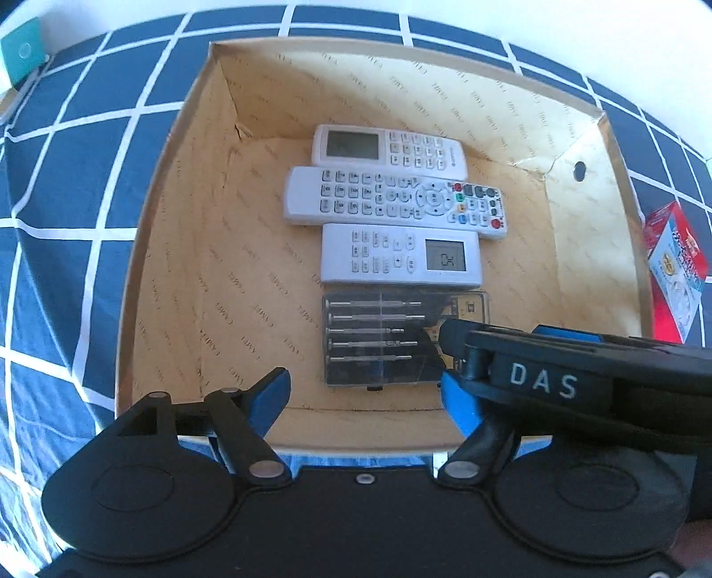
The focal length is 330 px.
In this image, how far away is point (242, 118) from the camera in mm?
240

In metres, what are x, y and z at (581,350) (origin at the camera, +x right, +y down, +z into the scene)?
(0.055, 0.014, 0.070)

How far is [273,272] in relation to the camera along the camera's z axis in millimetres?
241

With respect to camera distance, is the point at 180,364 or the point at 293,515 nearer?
the point at 293,515

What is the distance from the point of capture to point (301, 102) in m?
0.228

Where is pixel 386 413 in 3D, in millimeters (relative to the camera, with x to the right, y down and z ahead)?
(16, 87, 231)

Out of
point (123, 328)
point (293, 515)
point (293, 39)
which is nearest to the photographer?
point (293, 515)

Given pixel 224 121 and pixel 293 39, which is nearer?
pixel 293 39

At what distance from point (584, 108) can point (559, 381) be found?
0.249 metres

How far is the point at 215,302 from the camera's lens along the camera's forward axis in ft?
0.760

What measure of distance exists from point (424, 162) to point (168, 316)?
0.724ft

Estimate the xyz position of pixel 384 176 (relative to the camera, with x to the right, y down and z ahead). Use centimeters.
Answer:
(1.6, -9.0, 24.2)

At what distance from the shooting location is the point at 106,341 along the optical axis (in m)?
0.215

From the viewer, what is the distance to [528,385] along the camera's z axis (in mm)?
80

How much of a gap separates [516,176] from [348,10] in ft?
1.051

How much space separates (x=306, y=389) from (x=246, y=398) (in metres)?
0.125

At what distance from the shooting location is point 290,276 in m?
0.242

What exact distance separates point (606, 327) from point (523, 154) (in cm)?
18.0

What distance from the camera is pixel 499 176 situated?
0.287 m

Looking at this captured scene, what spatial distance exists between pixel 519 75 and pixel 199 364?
0.321 m

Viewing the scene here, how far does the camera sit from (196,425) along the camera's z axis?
0.087 meters

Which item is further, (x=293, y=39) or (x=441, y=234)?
(x=441, y=234)

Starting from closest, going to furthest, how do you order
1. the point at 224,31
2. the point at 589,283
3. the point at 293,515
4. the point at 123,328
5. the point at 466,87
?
the point at 293,515
the point at 123,328
the point at 466,87
the point at 589,283
the point at 224,31
